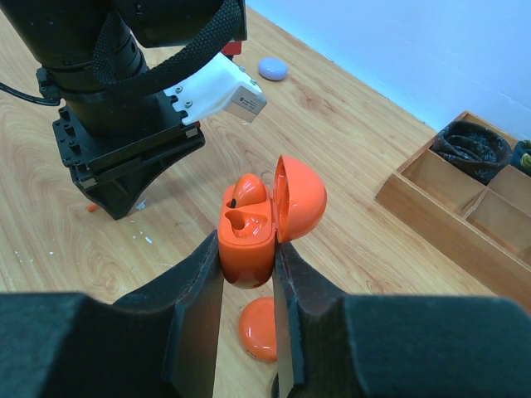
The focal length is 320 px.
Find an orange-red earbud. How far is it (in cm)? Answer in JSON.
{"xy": [250, 190], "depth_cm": 12.9}
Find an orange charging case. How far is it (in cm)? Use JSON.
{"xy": [251, 228], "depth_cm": 11.5}
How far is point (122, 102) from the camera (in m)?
0.206
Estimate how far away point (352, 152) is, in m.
0.457
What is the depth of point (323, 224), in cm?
35.7
